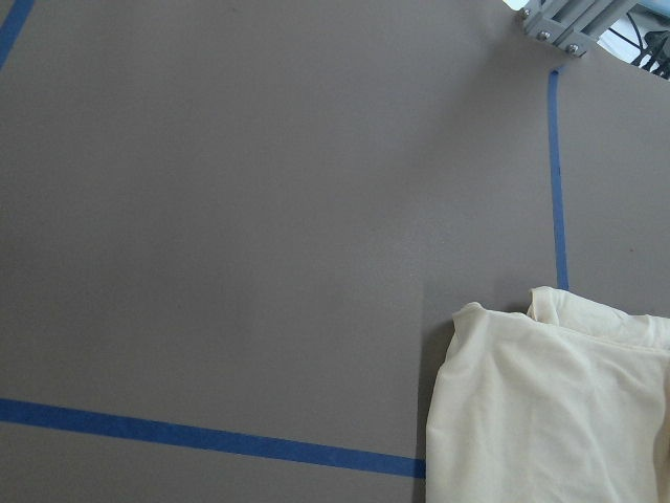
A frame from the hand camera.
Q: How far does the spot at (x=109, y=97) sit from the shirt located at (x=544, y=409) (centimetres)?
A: Around 32.2 centimeters, point to point.
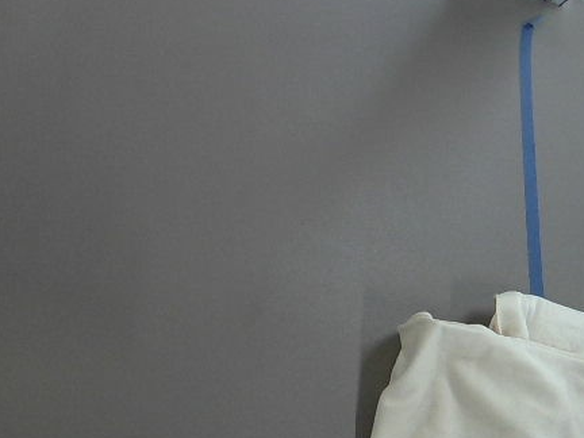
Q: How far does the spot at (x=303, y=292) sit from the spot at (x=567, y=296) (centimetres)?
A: Around 17.8 centimeters, point to point.
